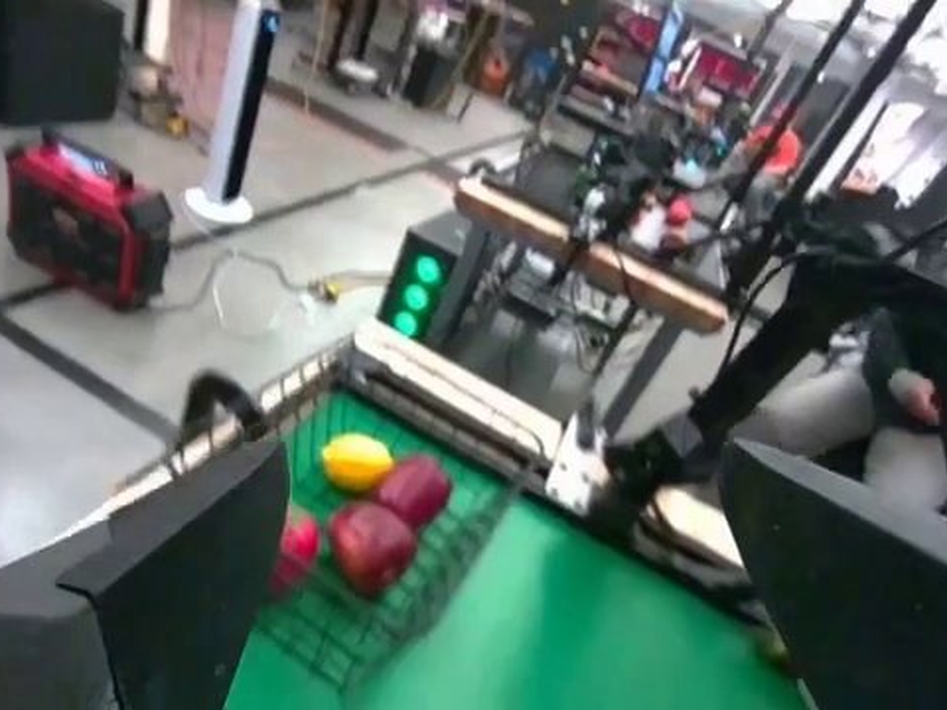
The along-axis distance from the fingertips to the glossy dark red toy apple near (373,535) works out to 35.1 cm.
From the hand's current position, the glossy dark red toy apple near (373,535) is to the left.
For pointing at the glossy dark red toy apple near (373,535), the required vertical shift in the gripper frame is down.
